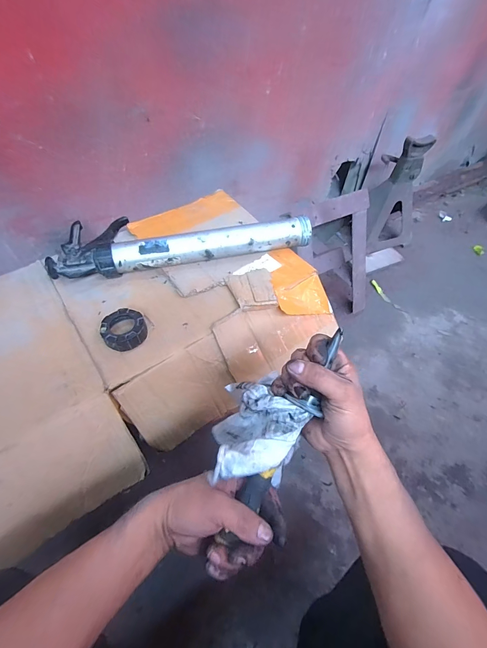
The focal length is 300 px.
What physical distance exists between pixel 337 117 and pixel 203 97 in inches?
16.78

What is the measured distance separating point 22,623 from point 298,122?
39.25 inches

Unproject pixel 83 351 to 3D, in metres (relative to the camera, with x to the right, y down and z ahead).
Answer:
(-0.242, 0.042, 0.460)

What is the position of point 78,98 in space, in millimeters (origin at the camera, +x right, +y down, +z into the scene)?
(-287, -394, 530)

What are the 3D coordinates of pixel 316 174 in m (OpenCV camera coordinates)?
(0.231, -0.477, 0.968)

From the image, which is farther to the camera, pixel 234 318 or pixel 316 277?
pixel 316 277

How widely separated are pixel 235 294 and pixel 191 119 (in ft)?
1.354

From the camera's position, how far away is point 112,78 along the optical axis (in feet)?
1.740

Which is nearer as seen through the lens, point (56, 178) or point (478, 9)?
point (56, 178)

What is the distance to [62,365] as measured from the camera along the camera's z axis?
0.443 m

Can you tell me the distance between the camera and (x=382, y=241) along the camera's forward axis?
113.8 centimetres

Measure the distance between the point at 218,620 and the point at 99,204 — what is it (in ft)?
2.812

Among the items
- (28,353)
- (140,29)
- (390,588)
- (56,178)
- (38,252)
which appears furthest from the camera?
(38,252)

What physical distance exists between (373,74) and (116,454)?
42.34 inches

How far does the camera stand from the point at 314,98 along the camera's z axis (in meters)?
0.771

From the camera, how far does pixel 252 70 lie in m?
0.645

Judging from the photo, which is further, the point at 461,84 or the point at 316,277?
the point at 461,84

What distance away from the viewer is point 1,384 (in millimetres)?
421

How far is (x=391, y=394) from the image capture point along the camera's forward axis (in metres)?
0.811

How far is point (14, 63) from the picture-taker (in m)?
0.466

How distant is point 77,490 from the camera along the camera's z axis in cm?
41.0

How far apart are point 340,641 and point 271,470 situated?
25.9 cm

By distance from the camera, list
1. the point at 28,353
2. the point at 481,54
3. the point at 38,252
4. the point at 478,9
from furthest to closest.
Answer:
the point at 481,54 → the point at 478,9 → the point at 38,252 → the point at 28,353
